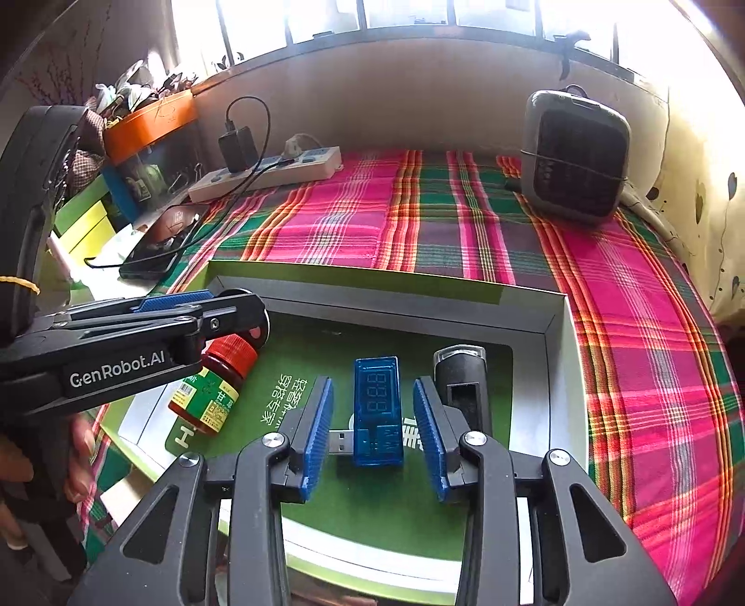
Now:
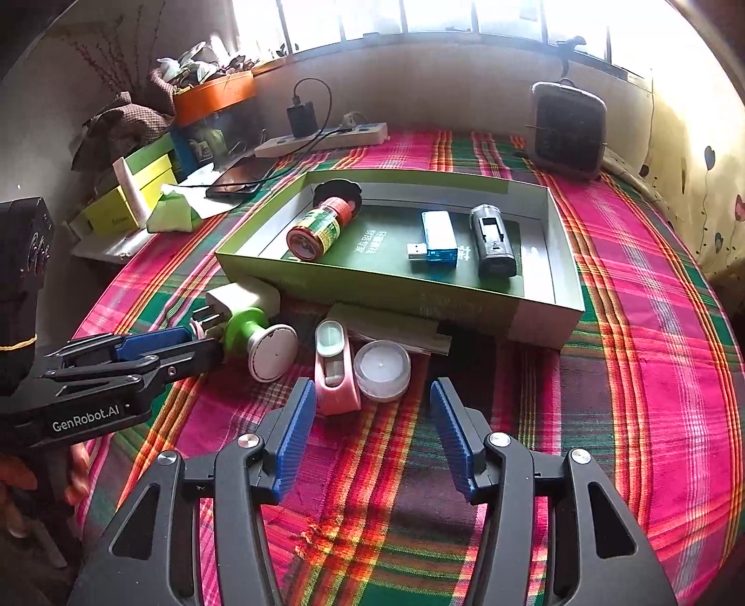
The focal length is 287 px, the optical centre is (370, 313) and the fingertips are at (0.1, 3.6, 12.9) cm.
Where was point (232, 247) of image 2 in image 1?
[113, 424]
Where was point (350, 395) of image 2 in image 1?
out of view
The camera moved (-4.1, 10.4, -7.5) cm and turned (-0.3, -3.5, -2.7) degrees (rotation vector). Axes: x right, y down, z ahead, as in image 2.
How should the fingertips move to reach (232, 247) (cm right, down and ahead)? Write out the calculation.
Same point in image 1: (113, 424)
Lens distortion: too large to triangulate
Estimated depth: about 20.3 cm
Right of the camera: about -10.8 cm
Down from the camera: about -5.1 cm
From the fingertips = (right, down, depth) - fingertips = (-10.8, -5.1, 20.3) - (0.1, 3.6, 12.9) = (-10.9, -8.7, 7.4) cm
Between the fingers? no
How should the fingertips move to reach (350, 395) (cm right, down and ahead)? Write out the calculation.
Same point in image 1: out of view, so can't triangulate
Estimated depth: about 12.6 cm
Right of the camera = (x - centre x) * depth / focal length = (350 - 370) * 12.6 / 287 = -0.9 cm
Down from the camera = (y - centre y) * depth / focal length = (395 - 313) * 12.6 / 287 = 3.6 cm
From the fingertips = (right, down, depth) - fingertips = (-0.9, 3.6, 12.6) - (0.1, 3.6, 12.9) = (-1.0, 0.0, -0.3) cm
Between the fingers? yes
